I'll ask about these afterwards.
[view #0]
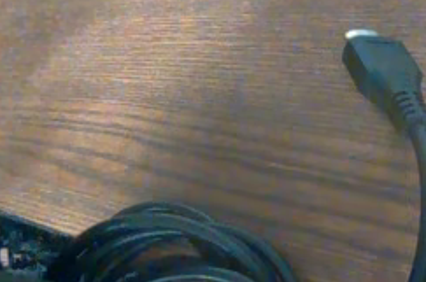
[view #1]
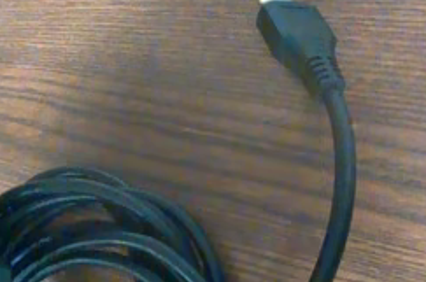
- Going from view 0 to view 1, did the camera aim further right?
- Yes
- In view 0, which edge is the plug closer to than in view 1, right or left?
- Right
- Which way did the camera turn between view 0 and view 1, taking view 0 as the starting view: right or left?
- Right
